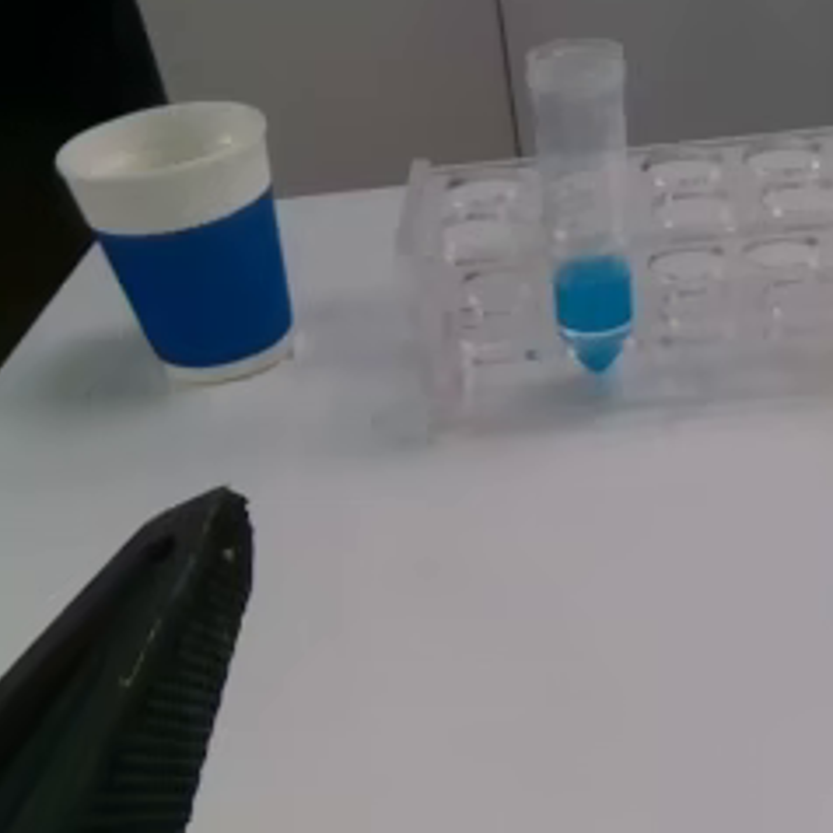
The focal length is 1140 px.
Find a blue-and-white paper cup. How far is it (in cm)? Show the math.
Pixel: (218, 281)
Edges: (156, 110), (195, 380)
Span in the image = √((195 − 156)² + (380 − 110)²) = 273 px
Actual span ≈ 10.7 cm
Depth = focal length × actual span ÷ span in the image = 1140 × 10.7 ÷ 273 = 44.7 cm
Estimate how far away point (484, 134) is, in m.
1.352
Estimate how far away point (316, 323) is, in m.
0.494
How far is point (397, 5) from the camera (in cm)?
120.4
